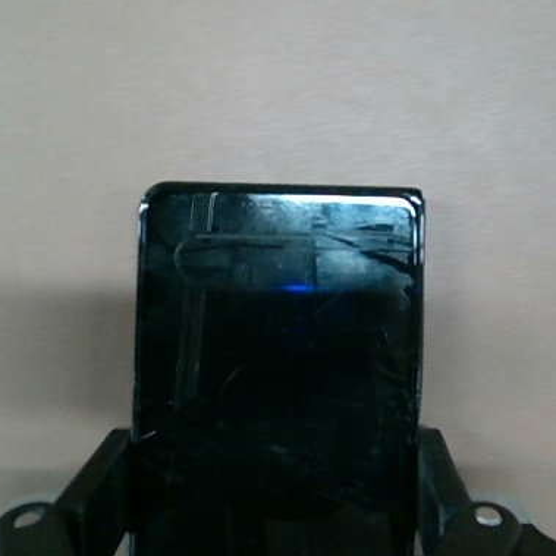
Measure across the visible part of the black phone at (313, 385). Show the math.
Real span: about 7.0 cm
Endpoints: (135, 380), (420, 388)
Span in the image = sqrt((420 - 135)^2 + (388 - 380)^2) = 285 px
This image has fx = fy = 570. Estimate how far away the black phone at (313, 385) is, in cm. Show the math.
Distance from the camera = focal length * real span / span in the image = 570 * 7.0 / 285 = 14.0 cm
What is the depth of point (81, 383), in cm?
14.7
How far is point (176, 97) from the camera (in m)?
0.148
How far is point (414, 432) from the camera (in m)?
0.140
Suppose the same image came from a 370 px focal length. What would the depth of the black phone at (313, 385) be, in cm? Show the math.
Distance from the camera = focal length * real span / span in the image = 370 * 7.0 / 285 = 9.1 cm
